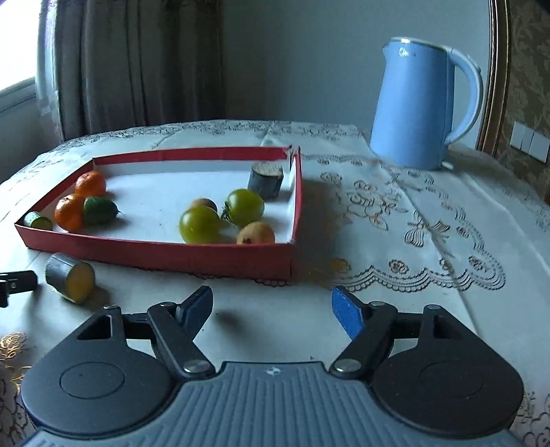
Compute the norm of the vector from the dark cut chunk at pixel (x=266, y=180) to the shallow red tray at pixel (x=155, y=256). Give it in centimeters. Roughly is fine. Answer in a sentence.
The distance of the dark cut chunk at pixel (x=266, y=180) from the shallow red tray at pixel (x=155, y=256) is about 13 cm.

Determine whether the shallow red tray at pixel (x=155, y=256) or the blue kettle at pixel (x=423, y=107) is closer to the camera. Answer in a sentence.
Between the shallow red tray at pixel (x=155, y=256) and the blue kettle at pixel (x=423, y=107), the one more in the foreground is the shallow red tray.

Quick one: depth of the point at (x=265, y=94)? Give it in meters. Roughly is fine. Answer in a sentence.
From where the picture was taken, the point at (x=265, y=94) is about 1.12 m away.

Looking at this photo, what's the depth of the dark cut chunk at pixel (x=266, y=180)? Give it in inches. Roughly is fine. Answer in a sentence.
The dark cut chunk at pixel (x=266, y=180) sits 10 in from the camera.

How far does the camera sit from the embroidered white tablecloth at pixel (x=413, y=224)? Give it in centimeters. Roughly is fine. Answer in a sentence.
Measured from the camera, the embroidered white tablecloth at pixel (x=413, y=224) is 24 cm away.

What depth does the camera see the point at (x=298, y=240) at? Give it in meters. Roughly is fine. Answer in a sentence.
The point at (x=298, y=240) appears at a camera distance of 0.22 m.

